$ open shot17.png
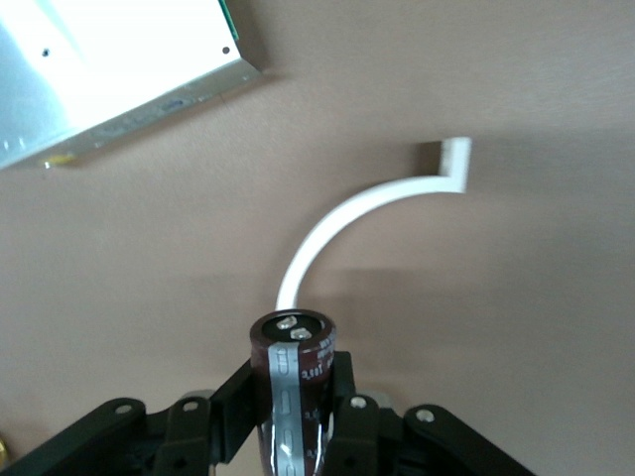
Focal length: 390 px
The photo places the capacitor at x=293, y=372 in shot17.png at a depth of 12.6 cm.
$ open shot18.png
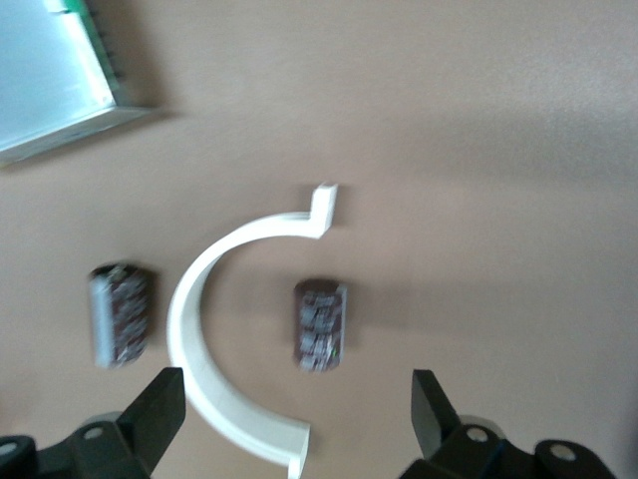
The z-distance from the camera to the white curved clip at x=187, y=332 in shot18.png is 24.8 cm.
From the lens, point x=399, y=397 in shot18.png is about 25.6 cm away.
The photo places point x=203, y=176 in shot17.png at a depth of 21.0 cm.
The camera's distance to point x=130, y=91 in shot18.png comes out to 21.9 cm.
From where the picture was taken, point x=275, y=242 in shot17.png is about 21.6 cm away.
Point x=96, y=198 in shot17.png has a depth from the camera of 21.7 cm.
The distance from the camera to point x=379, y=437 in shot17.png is 10.7 cm.
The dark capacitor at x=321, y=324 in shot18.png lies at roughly 22.3 cm from the camera.
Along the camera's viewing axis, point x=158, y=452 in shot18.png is 12.8 cm out.
